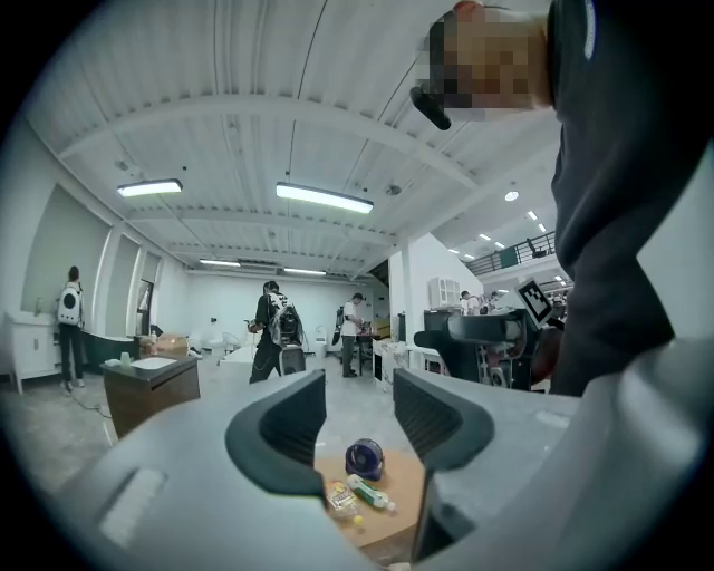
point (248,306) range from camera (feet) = 15
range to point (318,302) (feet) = 18
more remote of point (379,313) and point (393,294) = point (379,313)
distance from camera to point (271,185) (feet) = 6
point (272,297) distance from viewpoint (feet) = 6
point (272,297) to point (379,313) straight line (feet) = 14
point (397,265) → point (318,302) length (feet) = 10
